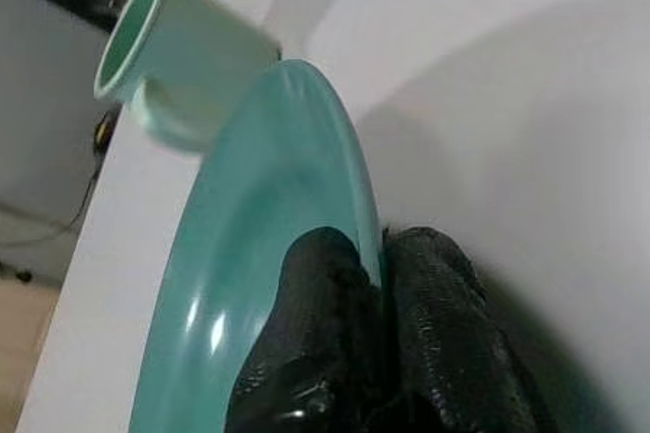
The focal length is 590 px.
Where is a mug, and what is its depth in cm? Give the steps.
Position in the image: (182, 58)
Endpoints: (135, 116), (219, 6)
Size in the image = √((219 − 135)² + (116 − 6)²) = 138 px
Actual size ≈ 7.6 cm
Depth = focal length × actual size ÷ size in the image = 590 × 7.6 ÷ 138 = 32.5 cm
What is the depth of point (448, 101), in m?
0.208
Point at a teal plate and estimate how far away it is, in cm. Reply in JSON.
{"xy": [282, 173], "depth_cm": 19.1}
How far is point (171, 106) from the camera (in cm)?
31.1
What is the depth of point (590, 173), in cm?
15.0
